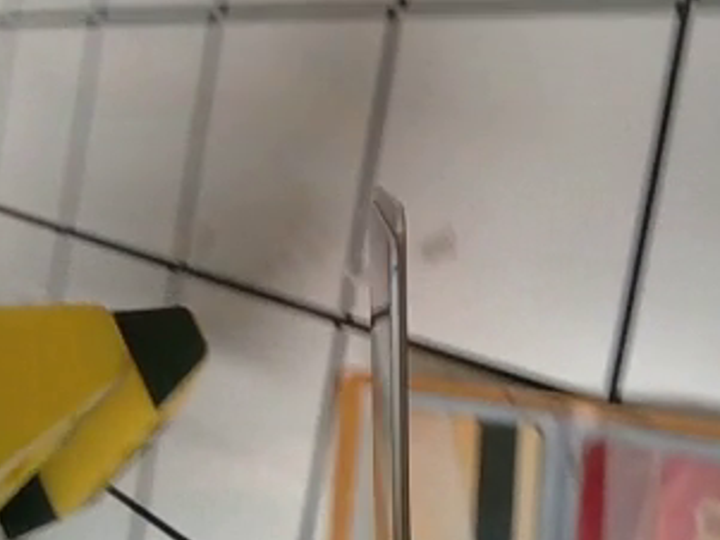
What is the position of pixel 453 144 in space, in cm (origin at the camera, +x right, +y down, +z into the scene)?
(2.7, -3.7, 27.4)

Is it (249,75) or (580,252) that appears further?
(249,75)

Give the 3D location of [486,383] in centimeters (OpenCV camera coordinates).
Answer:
(3.5, 3.1, 26.0)

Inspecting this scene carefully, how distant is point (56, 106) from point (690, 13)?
33.3 cm

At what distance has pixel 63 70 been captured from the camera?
1.512ft

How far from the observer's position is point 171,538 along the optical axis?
14.44 inches

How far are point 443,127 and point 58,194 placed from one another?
246 millimetres

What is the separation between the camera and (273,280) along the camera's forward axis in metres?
0.331

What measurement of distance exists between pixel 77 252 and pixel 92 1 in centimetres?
11.8

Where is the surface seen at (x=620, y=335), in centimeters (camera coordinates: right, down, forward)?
(6.4, 1.6, 23.0)

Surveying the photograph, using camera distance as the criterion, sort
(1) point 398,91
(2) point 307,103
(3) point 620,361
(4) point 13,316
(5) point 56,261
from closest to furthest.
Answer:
1. (4) point 13,316
2. (3) point 620,361
3. (1) point 398,91
4. (2) point 307,103
5. (5) point 56,261

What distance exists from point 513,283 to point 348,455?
0.263 feet

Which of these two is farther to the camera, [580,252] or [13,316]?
[580,252]

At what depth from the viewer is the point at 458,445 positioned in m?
0.252

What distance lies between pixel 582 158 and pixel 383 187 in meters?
0.072

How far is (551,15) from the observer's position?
0.825ft

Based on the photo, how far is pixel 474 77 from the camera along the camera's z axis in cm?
27.0

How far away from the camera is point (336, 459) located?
11.81 inches

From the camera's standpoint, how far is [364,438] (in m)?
0.292

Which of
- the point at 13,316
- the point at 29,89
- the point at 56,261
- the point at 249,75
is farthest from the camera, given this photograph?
the point at 29,89

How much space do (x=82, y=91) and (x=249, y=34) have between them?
0.130 metres

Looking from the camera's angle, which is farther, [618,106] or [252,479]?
[252,479]

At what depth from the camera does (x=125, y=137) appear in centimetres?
41.2
